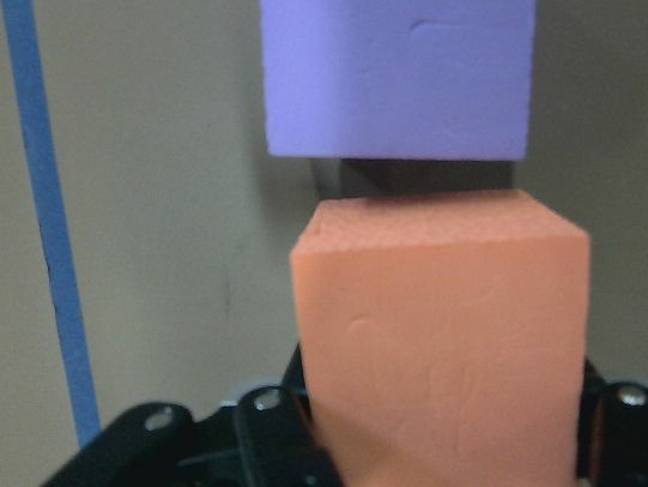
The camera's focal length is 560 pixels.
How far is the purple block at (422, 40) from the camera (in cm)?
12.1
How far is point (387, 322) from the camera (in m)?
0.113
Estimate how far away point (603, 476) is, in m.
0.080
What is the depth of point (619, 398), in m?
0.106
